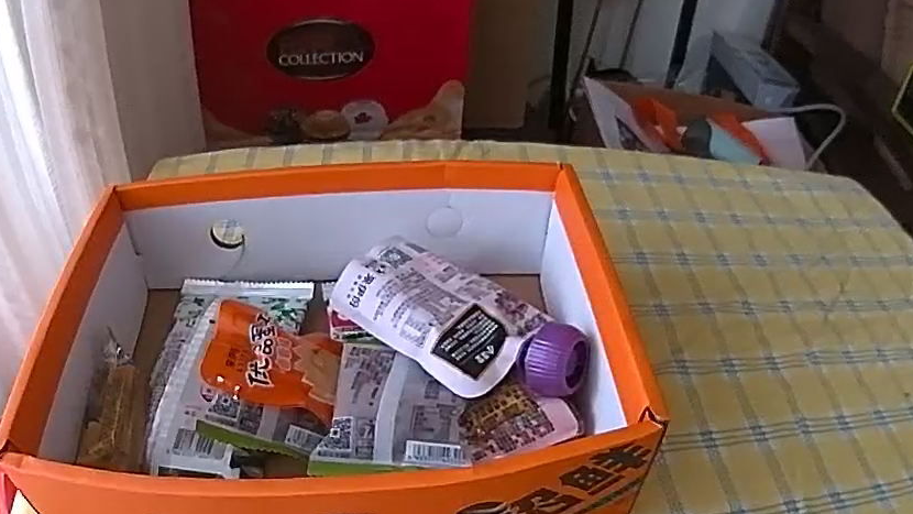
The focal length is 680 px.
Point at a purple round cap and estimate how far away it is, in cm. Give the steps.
Location: (556, 359)
Opposite edges: (550, 395), (561, 323)
Apparent size = √((561 − 550)² + (395 − 323)²) = 73 px
Real size ≈ 3.0 cm
Distance from the camera = focal length × real size / apparent size = 680 × 3.0 / 73 = 27.9 cm
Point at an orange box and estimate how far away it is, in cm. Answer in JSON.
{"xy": [262, 225], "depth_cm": 33.8}
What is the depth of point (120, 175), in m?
0.427
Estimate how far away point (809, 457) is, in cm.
31.8
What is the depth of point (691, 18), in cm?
102.4
